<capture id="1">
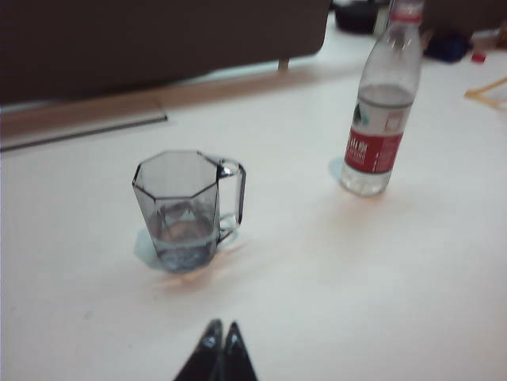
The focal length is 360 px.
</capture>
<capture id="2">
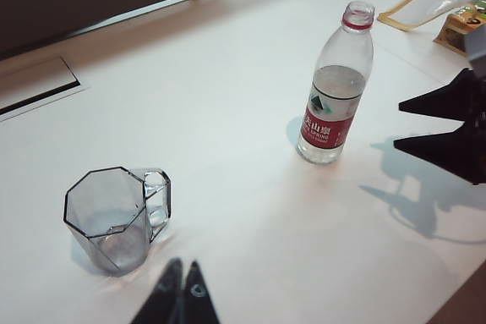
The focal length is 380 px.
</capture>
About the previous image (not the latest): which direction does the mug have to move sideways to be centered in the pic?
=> right
